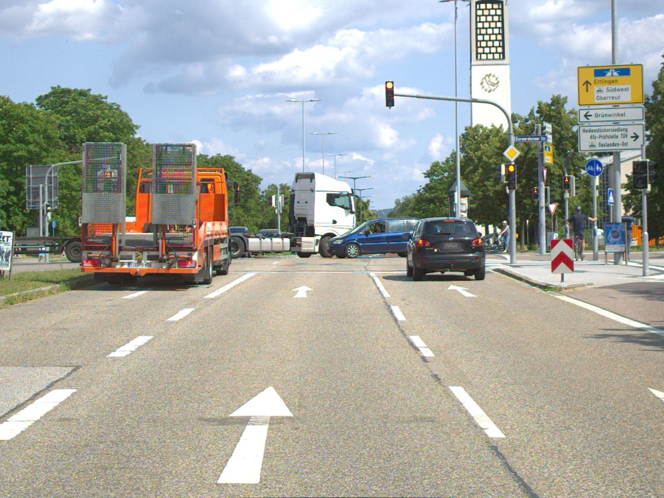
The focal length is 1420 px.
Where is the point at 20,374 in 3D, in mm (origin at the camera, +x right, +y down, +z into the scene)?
(-3090, 1239, 14129)

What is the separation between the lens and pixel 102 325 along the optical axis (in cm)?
2053

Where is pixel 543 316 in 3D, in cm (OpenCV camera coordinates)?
(344, 108, 2315)

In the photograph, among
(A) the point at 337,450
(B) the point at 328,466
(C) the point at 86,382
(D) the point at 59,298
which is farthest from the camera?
(D) the point at 59,298

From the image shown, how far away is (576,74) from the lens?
42.6m

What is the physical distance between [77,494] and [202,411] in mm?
3511

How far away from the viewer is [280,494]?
7.96 m

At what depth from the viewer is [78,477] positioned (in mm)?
8522

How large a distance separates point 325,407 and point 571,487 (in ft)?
12.6

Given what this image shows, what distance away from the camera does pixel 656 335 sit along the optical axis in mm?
19408

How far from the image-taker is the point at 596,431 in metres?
10.5

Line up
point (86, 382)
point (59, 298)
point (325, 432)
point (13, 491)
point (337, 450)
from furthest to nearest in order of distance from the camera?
point (59, 298), point (86, 382), point (325, 432), point (337, 450), point (13, 491)

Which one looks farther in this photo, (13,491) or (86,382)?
(86,382)

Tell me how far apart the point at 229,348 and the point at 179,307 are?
7844 mm

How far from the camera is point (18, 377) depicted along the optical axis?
13950 millimetres

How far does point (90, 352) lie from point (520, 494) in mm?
9238

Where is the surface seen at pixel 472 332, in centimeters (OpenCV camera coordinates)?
(194, 115, 1974)

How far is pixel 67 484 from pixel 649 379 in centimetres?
750

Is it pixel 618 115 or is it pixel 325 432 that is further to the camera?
pixel 618 115

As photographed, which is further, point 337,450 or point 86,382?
point 86,382

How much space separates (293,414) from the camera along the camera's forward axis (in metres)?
11.2

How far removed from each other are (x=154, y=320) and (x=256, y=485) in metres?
13.6

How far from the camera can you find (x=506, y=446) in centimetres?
976
